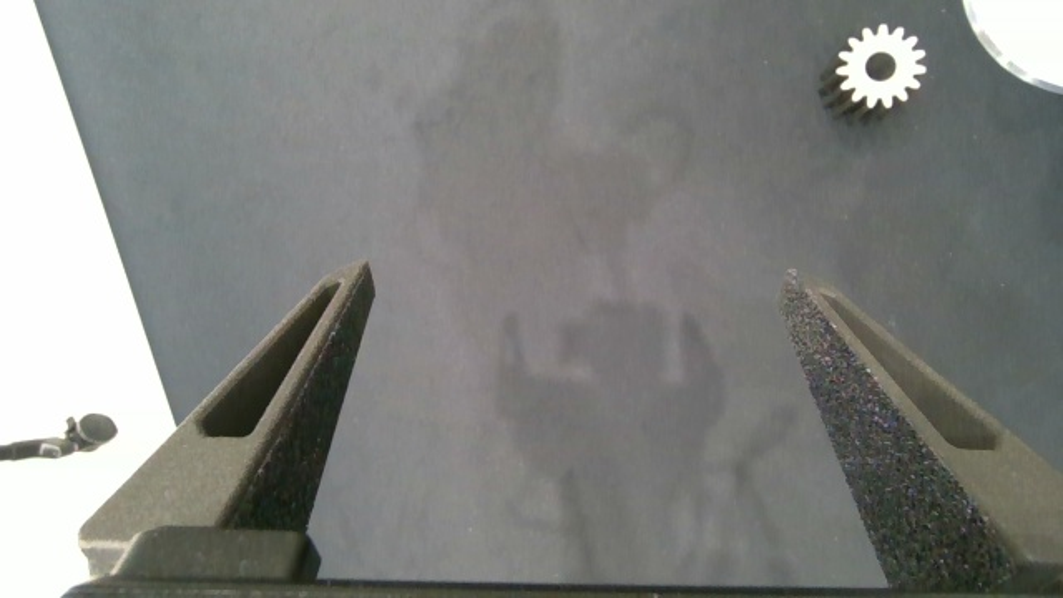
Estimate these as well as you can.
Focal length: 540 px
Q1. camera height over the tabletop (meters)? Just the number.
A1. 0.319

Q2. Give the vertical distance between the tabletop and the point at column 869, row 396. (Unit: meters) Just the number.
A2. 0.222

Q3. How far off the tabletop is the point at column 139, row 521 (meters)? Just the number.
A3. 0.262

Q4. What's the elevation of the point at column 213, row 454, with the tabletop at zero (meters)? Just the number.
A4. 0.253

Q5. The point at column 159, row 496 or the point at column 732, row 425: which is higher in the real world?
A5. point at column 159, row 496

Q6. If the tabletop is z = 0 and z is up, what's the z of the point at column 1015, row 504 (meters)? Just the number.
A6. 0.244

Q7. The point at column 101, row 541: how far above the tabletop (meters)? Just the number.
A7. 0.265

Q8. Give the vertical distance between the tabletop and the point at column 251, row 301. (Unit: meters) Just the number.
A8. 0.000

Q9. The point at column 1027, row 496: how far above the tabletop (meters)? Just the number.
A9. 0.242

